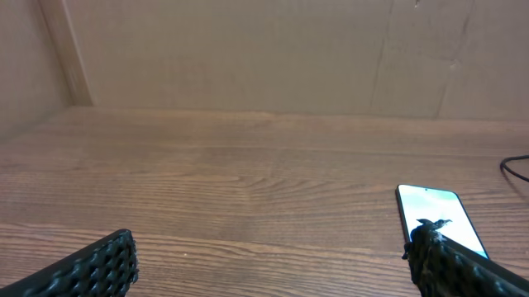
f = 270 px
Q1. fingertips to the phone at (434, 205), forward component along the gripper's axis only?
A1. Around 0.203 metres forward.

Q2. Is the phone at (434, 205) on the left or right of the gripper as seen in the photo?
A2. Right, as far as I can tell.

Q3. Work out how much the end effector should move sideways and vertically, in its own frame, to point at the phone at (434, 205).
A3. Move 0.216 metres right and 0.141 metres down.

